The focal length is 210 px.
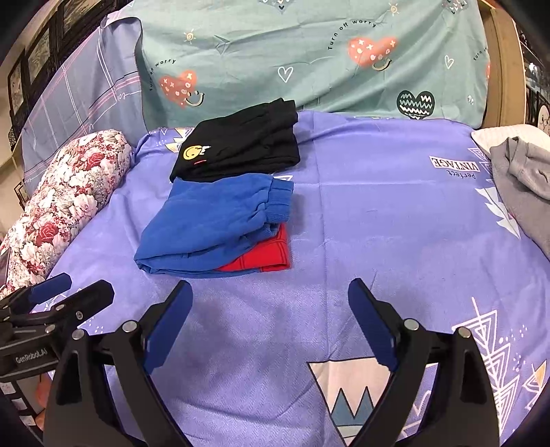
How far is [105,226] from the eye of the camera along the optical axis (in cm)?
42.2

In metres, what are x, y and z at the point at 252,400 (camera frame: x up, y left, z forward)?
(-0.163, 0.019, 0.147)

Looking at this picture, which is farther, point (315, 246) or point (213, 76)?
point (213, 76)

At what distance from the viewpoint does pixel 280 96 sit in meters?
0.543

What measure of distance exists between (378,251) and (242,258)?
179 mm

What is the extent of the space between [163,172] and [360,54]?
0.643m

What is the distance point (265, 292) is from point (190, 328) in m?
0.103

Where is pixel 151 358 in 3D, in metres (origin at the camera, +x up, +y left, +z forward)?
(-0.052, 0.047, 0.060)

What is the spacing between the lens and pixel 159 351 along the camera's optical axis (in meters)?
0.067

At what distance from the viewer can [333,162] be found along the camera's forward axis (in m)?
0.410

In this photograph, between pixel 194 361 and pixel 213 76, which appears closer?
pixel 194 361

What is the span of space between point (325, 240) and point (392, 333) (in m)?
0.227

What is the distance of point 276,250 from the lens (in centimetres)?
26.2

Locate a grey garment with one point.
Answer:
[522, 185]

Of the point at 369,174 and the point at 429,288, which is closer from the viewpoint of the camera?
the point at 429,288

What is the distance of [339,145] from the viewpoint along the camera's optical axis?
1.456 ft

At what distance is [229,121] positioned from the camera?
0.451 m

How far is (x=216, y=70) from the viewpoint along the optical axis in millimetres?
493
